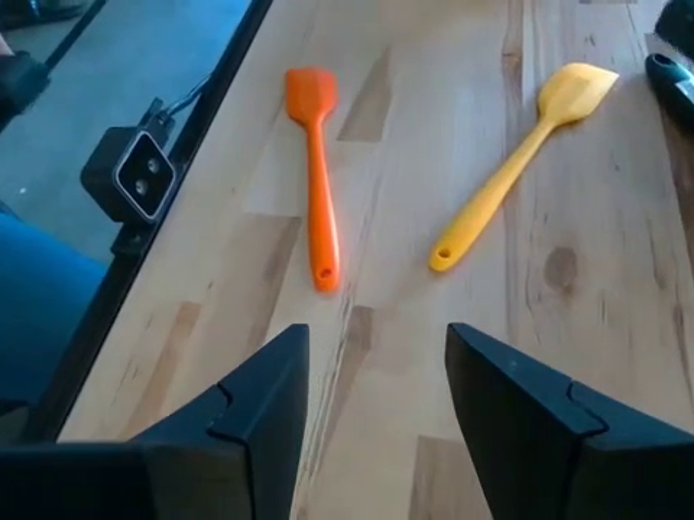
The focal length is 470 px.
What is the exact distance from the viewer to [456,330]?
10.4cm

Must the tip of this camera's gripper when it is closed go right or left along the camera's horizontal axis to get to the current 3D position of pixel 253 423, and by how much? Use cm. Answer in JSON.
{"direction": "left", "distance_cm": 2.1}

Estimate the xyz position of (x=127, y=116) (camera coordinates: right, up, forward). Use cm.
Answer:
(-80.5, 52.8, 168.7)

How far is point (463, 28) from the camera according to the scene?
38.5 cm

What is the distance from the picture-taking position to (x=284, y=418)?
2.94 inches

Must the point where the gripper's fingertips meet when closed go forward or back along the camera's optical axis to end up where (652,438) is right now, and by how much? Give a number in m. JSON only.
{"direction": "back", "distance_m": 0.051}

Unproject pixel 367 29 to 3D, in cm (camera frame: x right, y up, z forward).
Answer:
(1.8, 19.9, 40.0)

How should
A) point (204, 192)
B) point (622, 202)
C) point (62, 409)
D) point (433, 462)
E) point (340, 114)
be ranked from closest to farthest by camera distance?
point (433, 462) → point (62, 409) → point (622, 202) → point (204, 192) → point (340, 114)

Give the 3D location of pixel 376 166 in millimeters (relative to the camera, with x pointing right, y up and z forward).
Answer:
(20, 63, 315)

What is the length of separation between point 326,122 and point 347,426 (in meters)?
0.219

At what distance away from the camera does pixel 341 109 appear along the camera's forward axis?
35.0cm

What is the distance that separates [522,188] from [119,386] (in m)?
0.263

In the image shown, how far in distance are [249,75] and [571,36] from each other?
0.259 meters

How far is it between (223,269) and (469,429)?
21.9 centimetres

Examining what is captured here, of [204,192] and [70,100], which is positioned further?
[70,100]

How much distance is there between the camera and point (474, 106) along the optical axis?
33.6cm

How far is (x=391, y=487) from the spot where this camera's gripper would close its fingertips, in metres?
0.132

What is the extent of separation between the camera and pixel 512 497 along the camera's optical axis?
0.246 ft

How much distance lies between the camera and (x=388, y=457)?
0.713ft

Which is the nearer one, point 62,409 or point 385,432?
point 385,432

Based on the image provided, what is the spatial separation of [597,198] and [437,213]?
96mm

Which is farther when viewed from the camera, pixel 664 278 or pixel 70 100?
pixel 70 100

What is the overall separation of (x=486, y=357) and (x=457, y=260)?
0.190 meters

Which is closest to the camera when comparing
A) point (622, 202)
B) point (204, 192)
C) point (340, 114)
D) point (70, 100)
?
point (622, 202)

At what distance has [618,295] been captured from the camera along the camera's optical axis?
24.7 cm

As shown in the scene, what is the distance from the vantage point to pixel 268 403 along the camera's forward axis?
0.066 meters

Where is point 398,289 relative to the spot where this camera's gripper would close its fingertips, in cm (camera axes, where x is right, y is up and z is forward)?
(2.0, 0.2, 15.5)
